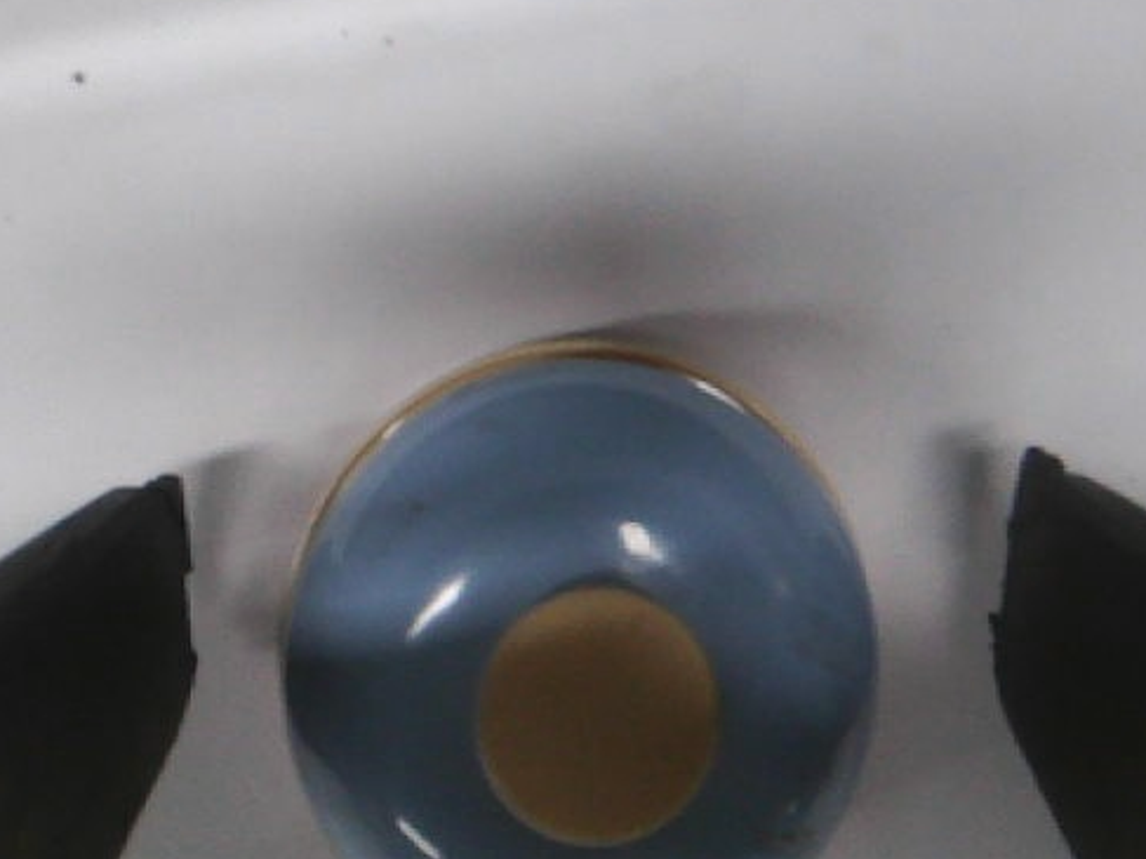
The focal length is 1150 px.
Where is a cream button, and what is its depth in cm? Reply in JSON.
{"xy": [598, 714], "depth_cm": 9.7}
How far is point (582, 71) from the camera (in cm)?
14.8
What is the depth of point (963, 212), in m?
0.15
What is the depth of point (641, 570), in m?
0.10
